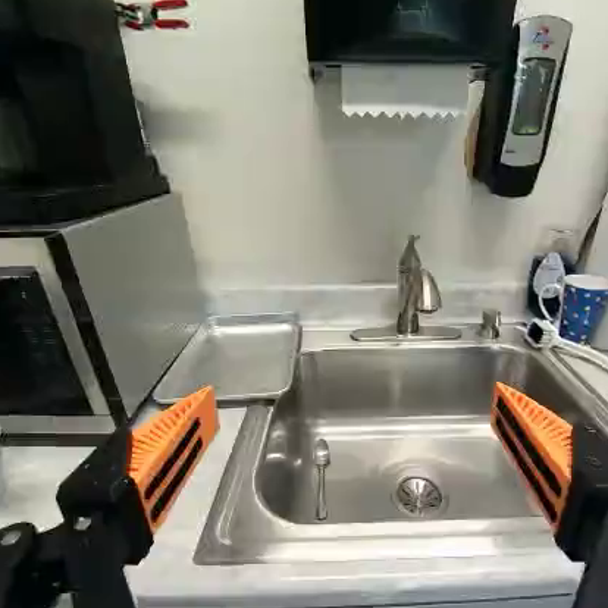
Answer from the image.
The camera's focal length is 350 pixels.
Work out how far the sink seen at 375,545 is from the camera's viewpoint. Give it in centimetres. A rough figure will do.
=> 40 cm
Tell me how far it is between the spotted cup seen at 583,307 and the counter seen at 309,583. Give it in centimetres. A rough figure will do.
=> 71 cm
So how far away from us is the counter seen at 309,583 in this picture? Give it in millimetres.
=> 367 mm
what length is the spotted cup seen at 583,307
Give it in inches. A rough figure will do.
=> 6 in
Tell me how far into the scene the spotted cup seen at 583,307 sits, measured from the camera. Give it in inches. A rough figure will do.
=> 29 in
